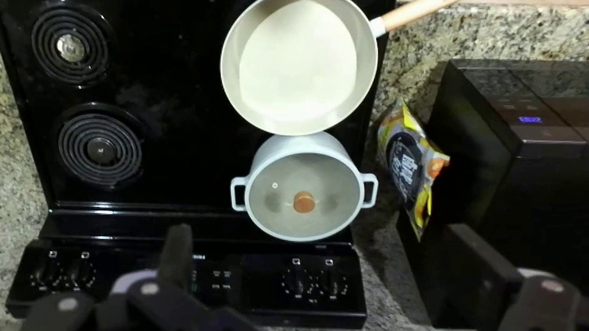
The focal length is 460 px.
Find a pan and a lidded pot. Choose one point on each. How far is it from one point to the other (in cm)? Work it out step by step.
Pan: at (298, 61), depth ≈ 88.9 cm
Lidded pot: at (274, 168), depth ≈ 96.1 cm
Difference in the image plane ≈ 20.5 cm
Depth difference = 96.1 - 88.9 = 7.2 cm
Straight-line distance = √(difference in the image plane² + depth difference²) = √(20.5² + 7.2²) = 21.7 cm
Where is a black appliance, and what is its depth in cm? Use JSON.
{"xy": [550, 193], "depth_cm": 74.4}
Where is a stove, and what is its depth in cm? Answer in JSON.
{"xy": [167, 55], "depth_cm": 90.0}
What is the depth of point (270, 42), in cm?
87.1
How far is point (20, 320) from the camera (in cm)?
99.9
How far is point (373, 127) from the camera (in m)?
1.048
